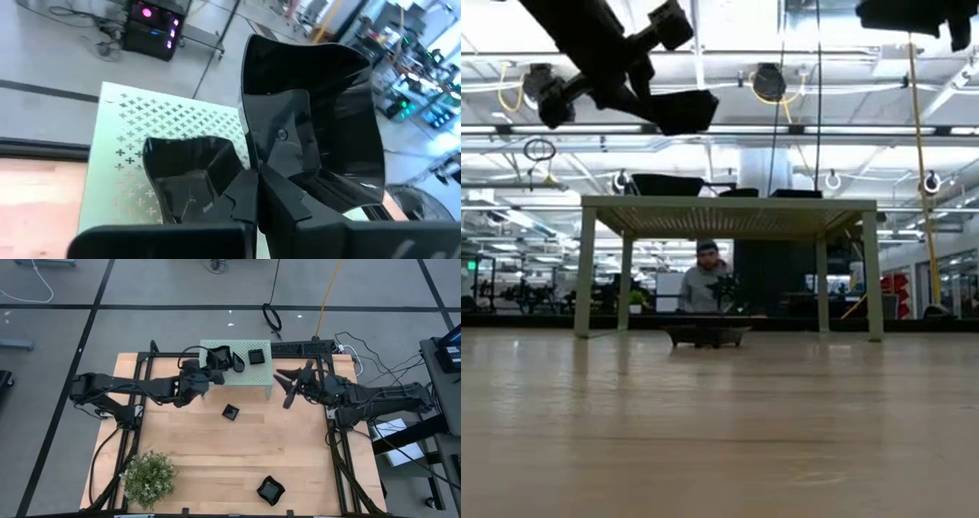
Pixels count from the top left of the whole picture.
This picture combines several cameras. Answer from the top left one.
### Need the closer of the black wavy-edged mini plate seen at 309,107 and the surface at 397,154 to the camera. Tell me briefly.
The black wavy-edged mini plate seen at 309,107.

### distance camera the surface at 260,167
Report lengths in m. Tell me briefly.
0.10 meters, roughly.

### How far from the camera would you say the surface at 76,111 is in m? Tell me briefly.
Roughly 1.42 meters.

